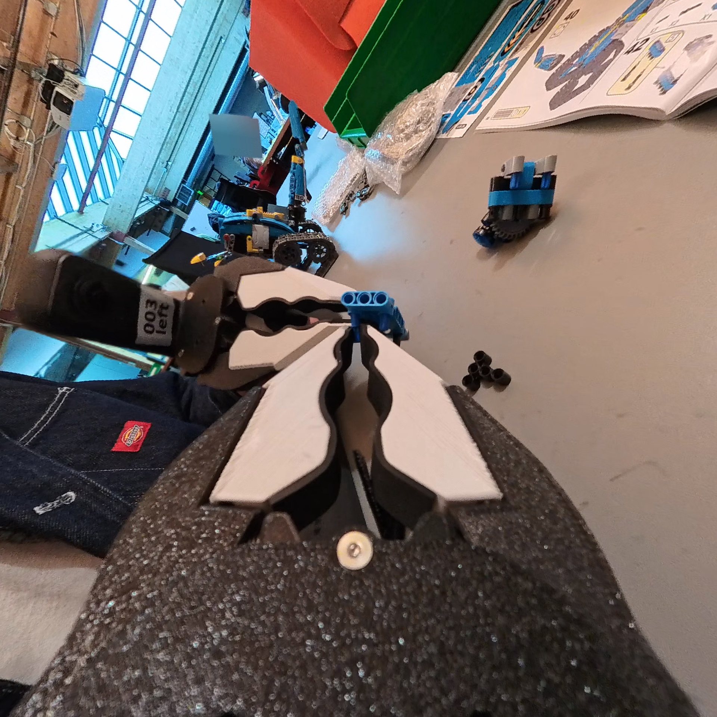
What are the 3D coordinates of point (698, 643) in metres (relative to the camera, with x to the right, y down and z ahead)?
(0.098, 0.082, 0.086)

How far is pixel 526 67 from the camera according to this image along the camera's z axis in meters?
0.276

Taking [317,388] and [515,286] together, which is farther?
[515,286]

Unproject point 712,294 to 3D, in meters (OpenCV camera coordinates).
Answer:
(0.136, -0.024, 0.116)

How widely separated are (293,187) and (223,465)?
48.4 centimetres

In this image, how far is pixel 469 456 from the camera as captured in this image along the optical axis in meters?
0.072

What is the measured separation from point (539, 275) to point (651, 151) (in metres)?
0.078

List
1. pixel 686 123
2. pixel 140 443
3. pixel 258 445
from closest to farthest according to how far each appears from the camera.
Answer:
1. pixel 258 445
2. pixel 686 123
3. pixel 140 443

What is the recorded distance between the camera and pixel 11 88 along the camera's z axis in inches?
131.70

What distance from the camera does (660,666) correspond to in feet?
0.141

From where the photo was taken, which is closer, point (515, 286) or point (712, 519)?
point (712, 519)

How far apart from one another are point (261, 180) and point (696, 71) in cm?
324.4

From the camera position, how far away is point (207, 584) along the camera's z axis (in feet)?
0.155

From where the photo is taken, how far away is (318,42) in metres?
0.536

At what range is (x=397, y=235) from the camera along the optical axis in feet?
1.123

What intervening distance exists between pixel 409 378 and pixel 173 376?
1.496ft

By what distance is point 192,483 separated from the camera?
6.7cm
